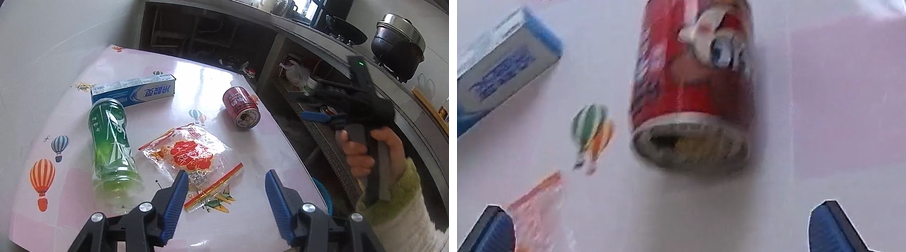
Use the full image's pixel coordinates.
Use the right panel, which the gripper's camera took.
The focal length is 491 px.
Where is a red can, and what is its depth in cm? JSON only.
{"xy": [695, 78], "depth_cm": 22.5}
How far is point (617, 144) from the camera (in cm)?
29.8
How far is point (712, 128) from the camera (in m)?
0.220
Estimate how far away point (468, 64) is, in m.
0.376
